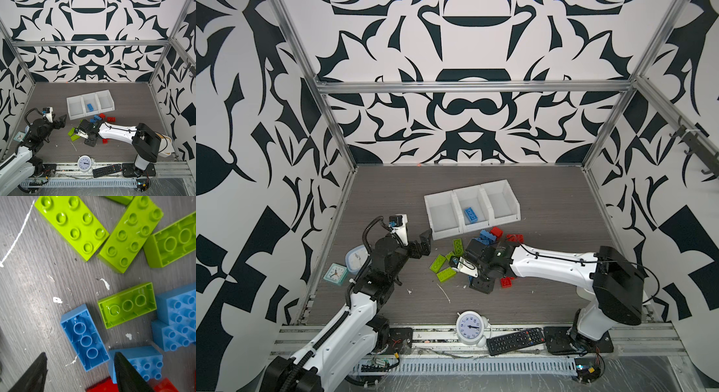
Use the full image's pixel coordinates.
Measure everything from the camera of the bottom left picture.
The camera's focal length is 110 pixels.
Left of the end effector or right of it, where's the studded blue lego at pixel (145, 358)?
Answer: right
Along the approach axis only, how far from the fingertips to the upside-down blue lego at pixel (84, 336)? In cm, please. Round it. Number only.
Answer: 2
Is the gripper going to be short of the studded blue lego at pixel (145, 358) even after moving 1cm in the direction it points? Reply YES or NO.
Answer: YES
